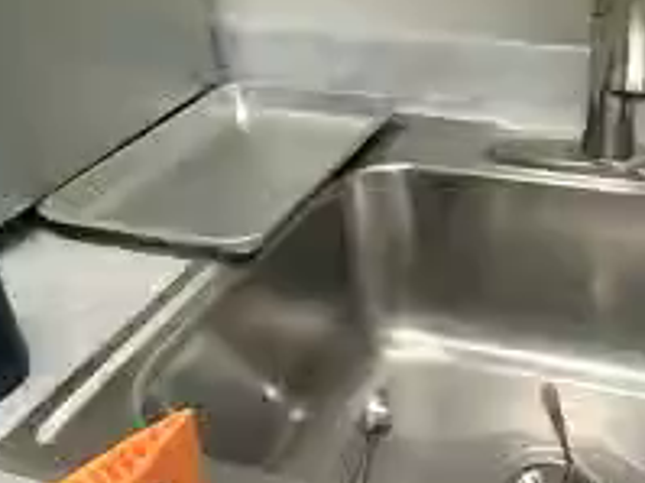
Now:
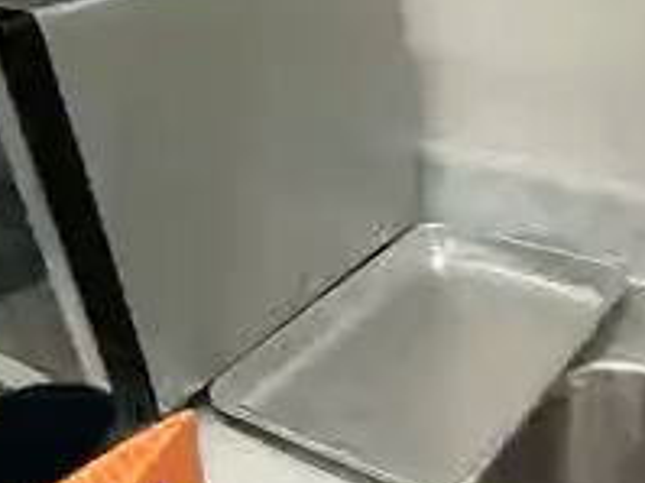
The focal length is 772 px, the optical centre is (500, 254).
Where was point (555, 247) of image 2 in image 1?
[338, 90]
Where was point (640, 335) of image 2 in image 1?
[406, 144]
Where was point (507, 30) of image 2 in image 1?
out of view
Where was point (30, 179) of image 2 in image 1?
out of view
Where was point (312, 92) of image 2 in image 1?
out of view
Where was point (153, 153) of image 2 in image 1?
out of view
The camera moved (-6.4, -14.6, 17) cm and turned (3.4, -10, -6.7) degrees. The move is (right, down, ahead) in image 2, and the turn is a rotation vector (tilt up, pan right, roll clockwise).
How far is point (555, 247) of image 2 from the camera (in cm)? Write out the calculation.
In image 1: (338, 90)
Lens distortion: small
Corrected for the turn = (338, 90) rotated by (-3.4, 10, 6.7) degrees = (493, 131)
Disparity in y = 131 - 247 = -116 px
Pixels from centre = 131 - 254 = -123 px
Depth = (focal length × move down - pixels from centre × move ahead) / disparity = (772 × (-14.6) - (-123) × 17) / (-116) = (-11271.2 - (-2091)) / (-116) = -9180.2 / (-116) = 79.1 cm
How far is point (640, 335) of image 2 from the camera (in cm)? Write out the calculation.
In image 1: (406, 144)
Lens distortion: small
Corrected for the turn = (406, 144) rotated by (-3.4, 10, 6.7) degrees = (552, 189)
Disparity in y = 189 - 335 = -146 px
Pixels from centre = 189 - 254 = -65 px
Depth = (focal length × move down - pixels from centre × move ahead) / disparity = (772 × (-14.6) - (-65) × 17) / (-146) = (-11271.2 - (-1105)) / (-146) = -10166.2 / (-146) = 69.6 cm
